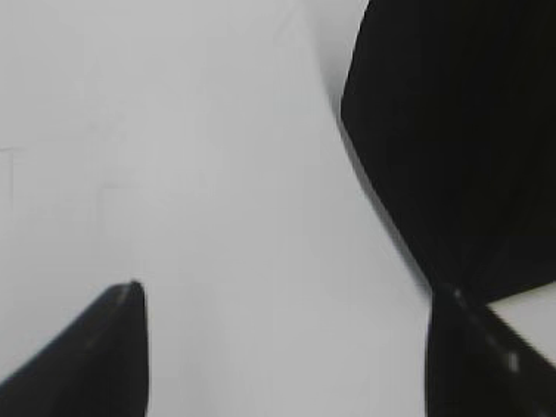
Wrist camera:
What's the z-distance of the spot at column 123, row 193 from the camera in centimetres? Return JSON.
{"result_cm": 33.0}
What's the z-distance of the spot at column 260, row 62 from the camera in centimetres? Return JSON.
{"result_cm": 37.8}
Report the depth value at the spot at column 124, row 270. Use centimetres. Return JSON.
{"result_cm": 30.9}
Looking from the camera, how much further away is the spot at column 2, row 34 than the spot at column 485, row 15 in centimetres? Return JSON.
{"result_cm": 13.9}
